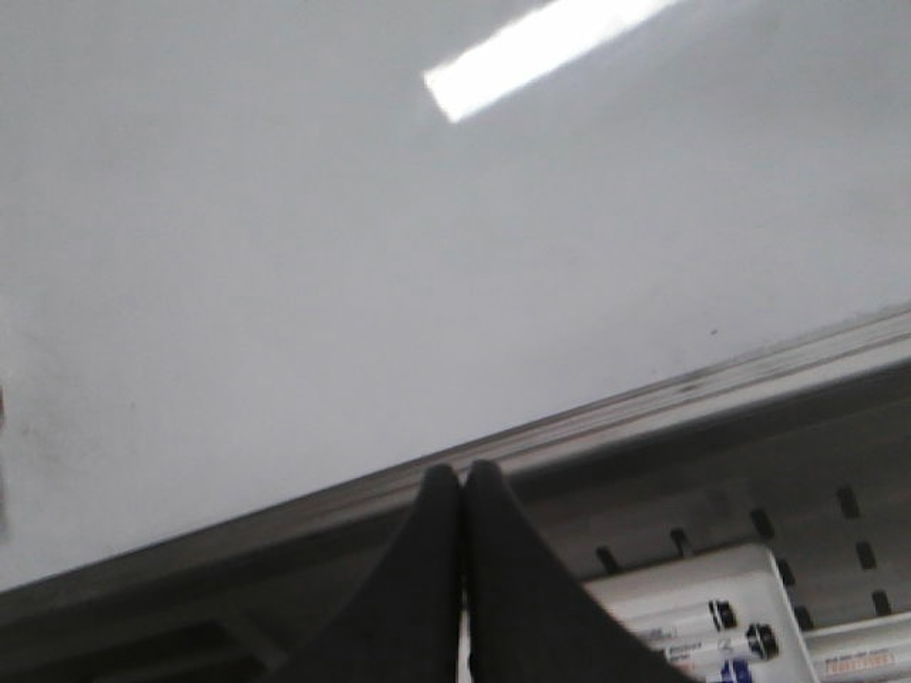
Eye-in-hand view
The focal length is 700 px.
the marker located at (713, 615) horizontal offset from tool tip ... Right: 13 cm.
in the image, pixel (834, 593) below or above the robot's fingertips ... Below.
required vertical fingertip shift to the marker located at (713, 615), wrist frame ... Down: 19 cm.
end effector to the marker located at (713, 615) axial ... 18 cm.
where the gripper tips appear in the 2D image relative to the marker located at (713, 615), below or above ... Above.
